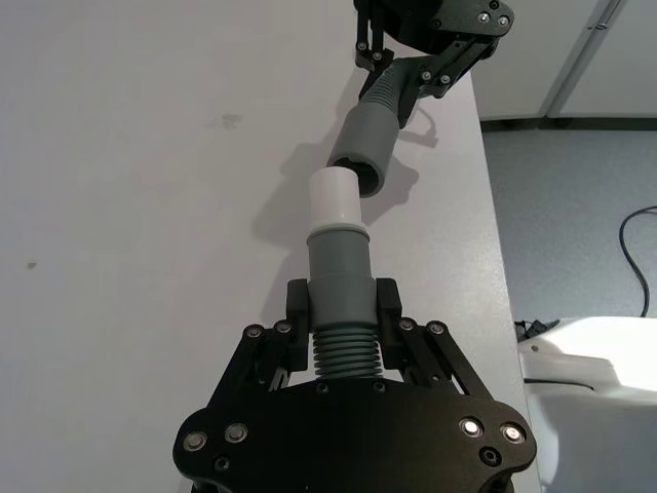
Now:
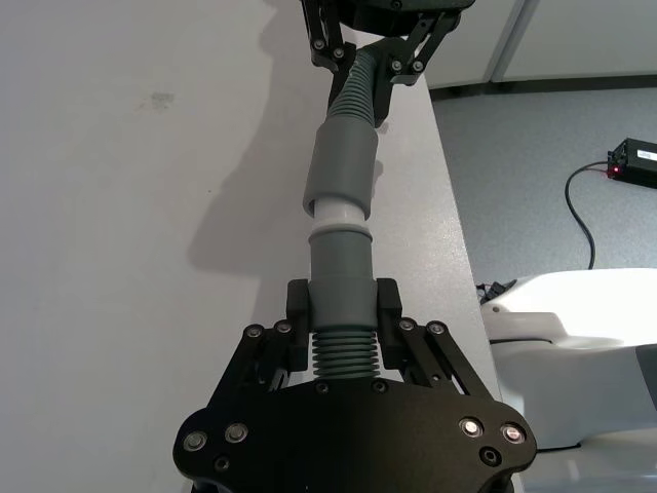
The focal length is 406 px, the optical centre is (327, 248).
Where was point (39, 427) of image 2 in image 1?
[100, 404]
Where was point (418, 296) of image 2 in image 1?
[456, 325]
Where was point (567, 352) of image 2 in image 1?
[610, 402]
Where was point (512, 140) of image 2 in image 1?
[565, 177]
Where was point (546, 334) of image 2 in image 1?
[589, 380]
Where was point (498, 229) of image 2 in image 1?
[544, 266]
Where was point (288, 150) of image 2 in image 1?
hidden
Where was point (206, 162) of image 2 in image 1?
[265, 180]
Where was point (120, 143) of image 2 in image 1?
[190, 157]
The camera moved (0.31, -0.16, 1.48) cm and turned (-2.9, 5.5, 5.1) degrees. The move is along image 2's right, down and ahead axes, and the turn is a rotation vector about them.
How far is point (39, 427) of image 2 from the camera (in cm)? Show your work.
Same point in image 1: (100, 404)
Lens distortion: small
Without the rotation = (100, 404) rotated by (2.9, -5.5, -5.1) degrees = (66, 411)
Shift in x = 66 − 39 = 27 px
Pixels from centre = 66 − 327 = -261 px
Depth = (focal length × move right − pixels from centre × move ahead) / shift = (406 × 0.31 − (-261) × 1.48) / 27 = (125.86 − (-386.28)) / 27 = 512.14 / 27 = 19.0 cm
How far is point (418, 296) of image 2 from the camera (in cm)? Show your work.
Same point in image 1: (456, 325)
Lens distortion: small
Without the rotation = (456, 325) rotated by (2.9, -5.5, -5.1) degrees = (419, 293)
Shift in y = 293 − 296 = -3 px, too small to triangulate
Estimated depth ≈ 24.0 cm
